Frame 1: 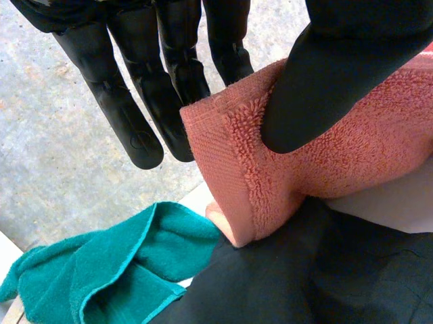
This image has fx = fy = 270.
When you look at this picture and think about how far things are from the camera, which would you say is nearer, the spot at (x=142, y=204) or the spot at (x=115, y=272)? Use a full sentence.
Measured from the camera, the closer of the spot at (x=142, y=204) and the spot at (x=115, y=272) is the spot at (x=115, y=272).
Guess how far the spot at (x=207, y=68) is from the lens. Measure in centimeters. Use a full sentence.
Along the camera's viewing axis, the spot at (x=207, y=68) is 69.4cm out.
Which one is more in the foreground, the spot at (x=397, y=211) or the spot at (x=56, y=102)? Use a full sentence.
In this photo, of the spot at (x=397, y=211) and the spot at (x=56, y=102), the one closer to the camera is the spot at (x=397, y=211).
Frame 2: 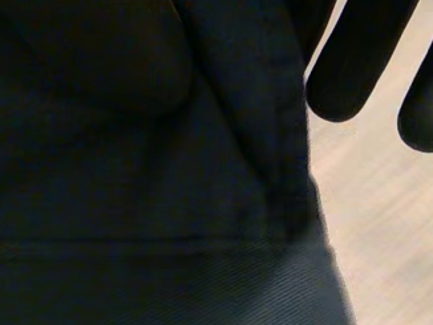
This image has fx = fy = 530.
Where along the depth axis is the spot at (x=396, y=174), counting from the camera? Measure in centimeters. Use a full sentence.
The spot at (x=396, y=174) is at a depth of 54.5cm.
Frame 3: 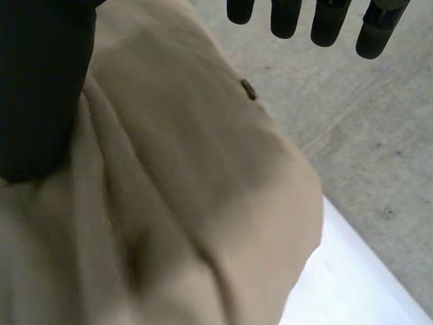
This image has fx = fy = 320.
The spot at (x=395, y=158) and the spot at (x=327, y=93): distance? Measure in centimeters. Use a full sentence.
A straight line from the spot at (x=395, y=158) to the spot at (x=327, y=93) would be 19.8cm long.
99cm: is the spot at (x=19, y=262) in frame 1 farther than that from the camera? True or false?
false
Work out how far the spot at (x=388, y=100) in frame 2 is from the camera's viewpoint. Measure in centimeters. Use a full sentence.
Looking through the camera, the spot at (x=388, y=100) in frame 2 is about 53.9cm away.
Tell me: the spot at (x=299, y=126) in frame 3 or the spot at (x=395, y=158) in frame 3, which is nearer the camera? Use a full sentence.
Comparing how far the spot at (x=299, y=126) in frame 3 and the spot at (x=395, y=158) in frame 3 are from the camera, the nearer is the spot at (x=395, y=158) in frame 3.
